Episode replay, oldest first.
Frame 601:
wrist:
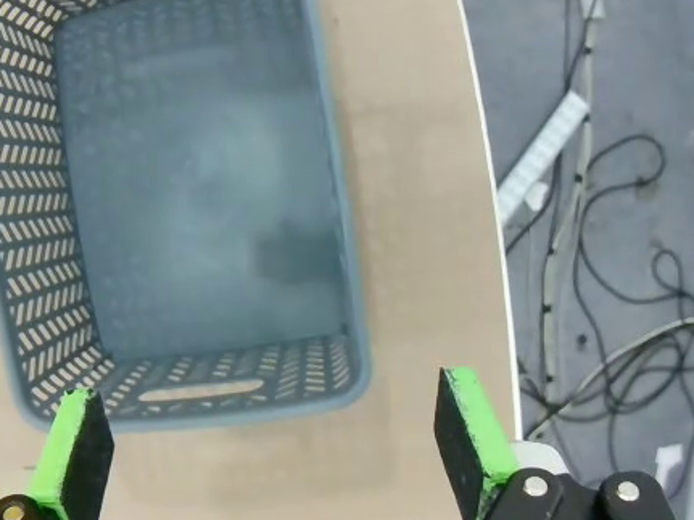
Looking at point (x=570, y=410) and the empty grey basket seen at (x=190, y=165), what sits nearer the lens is the empty grey basket seen at (x=190, y=165).
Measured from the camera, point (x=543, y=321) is 1340 millimeters away.
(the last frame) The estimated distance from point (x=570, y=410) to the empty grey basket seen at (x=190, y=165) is 1254 millimeters.
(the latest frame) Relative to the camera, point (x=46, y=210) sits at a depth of 380 millimeters.
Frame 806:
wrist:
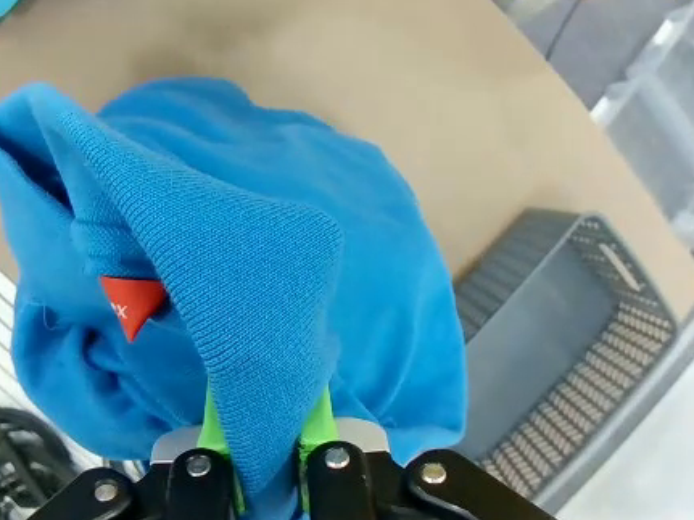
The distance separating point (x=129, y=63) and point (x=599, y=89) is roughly 1474 millimeters.
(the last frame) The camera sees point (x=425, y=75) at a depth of 620 millimeters.
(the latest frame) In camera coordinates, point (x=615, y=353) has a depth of 680 millimeters.
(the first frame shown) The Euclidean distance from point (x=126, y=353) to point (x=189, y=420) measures 143 millimeters.
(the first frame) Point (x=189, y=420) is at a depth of 324 millimeters.
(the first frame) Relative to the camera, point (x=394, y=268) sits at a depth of 435 millimeters.
